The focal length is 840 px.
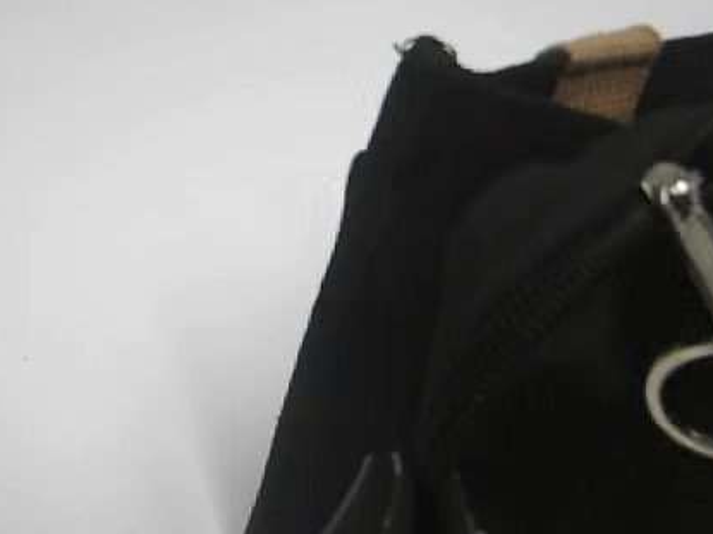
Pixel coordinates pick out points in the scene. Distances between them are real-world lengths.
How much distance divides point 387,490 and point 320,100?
0.34 metres

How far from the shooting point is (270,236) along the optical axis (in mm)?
338

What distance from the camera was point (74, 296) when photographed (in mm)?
300

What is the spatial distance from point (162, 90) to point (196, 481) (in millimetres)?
222

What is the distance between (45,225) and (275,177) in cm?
9.4

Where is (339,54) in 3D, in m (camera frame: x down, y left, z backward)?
(-0.114, 0.009, -0.459)

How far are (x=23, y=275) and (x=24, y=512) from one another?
0.323ft

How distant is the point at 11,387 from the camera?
10.50 inches

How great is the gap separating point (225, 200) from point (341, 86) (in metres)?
0.11

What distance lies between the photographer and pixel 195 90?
1.355 ft

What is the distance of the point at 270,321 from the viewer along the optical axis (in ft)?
0.99

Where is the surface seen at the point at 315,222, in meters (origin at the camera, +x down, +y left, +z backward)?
(-0.018, 0.017, -0.348)

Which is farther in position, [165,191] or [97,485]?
[165,191]

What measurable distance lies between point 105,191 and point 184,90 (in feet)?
0.28

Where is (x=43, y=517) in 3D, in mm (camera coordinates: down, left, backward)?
(68, 84, -234)

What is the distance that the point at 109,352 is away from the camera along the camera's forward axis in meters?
0.28

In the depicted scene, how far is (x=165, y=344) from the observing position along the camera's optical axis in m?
0.29

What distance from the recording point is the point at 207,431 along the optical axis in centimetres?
26.2

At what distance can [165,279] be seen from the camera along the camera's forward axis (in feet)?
1.02
